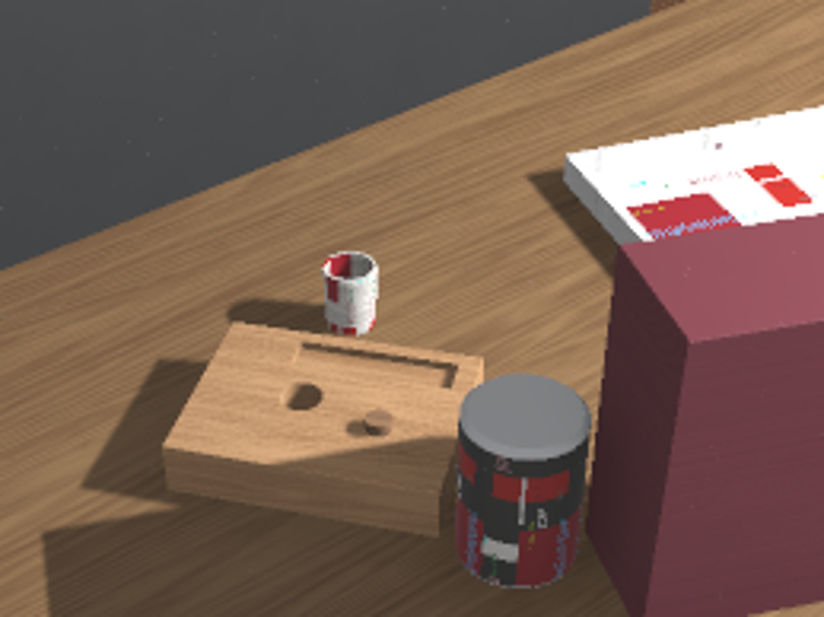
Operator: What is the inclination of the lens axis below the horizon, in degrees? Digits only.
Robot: 35
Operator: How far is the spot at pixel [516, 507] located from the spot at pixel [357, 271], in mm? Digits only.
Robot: 307
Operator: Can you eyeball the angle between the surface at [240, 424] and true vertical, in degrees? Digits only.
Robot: 90
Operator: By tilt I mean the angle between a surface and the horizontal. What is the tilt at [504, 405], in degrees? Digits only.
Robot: 0
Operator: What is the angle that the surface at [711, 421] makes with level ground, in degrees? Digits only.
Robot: 90
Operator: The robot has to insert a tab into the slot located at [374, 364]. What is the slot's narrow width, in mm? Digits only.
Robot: 27
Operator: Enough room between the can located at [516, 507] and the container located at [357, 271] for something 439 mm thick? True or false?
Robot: false
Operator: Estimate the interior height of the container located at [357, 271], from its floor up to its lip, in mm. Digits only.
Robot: 42
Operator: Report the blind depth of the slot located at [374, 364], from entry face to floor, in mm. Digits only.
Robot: 6
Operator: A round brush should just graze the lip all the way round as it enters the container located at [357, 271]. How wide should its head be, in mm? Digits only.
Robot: 34
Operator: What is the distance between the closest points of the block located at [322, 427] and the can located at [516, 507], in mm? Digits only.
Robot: 10
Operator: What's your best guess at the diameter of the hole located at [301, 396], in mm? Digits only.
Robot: 29
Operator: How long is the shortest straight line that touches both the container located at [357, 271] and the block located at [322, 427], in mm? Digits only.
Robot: 50
